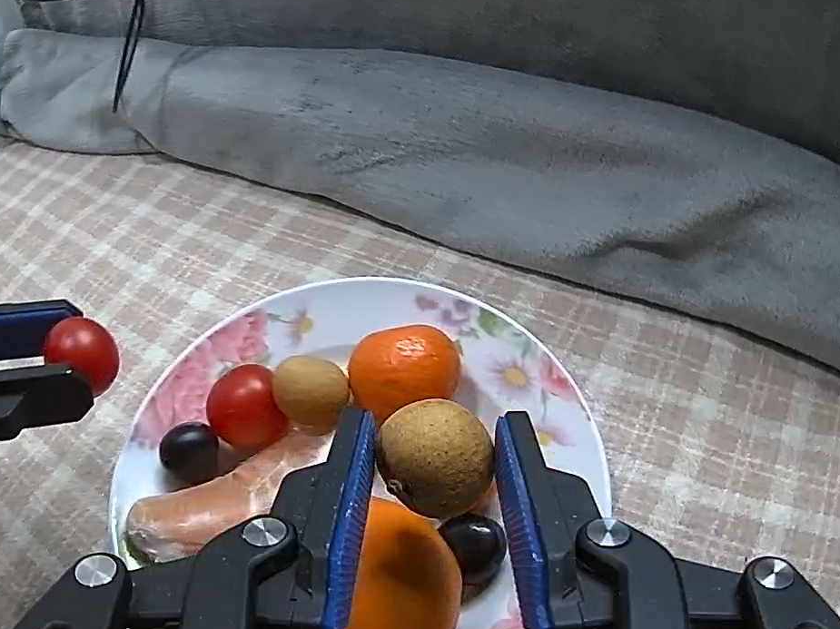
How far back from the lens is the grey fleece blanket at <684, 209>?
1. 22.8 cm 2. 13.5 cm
1
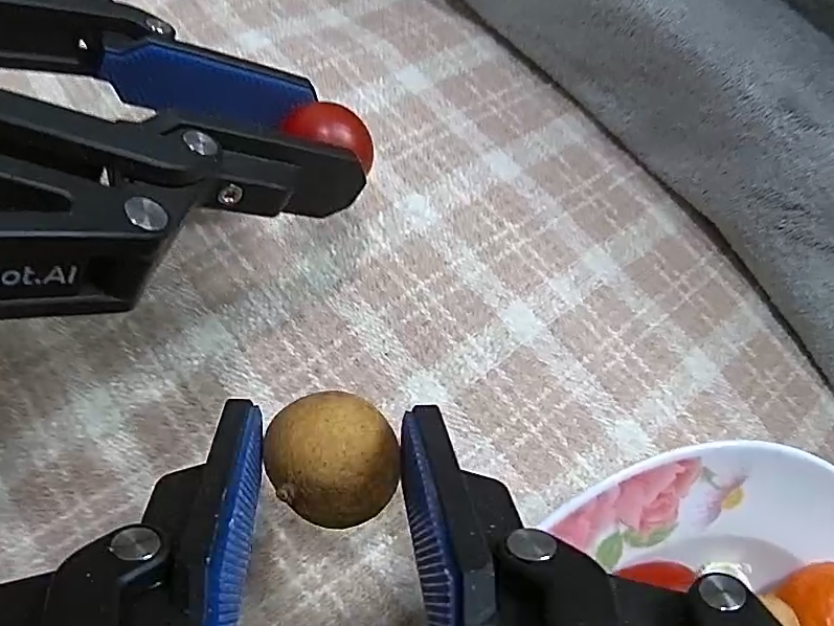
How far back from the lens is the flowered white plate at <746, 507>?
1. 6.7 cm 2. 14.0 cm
2
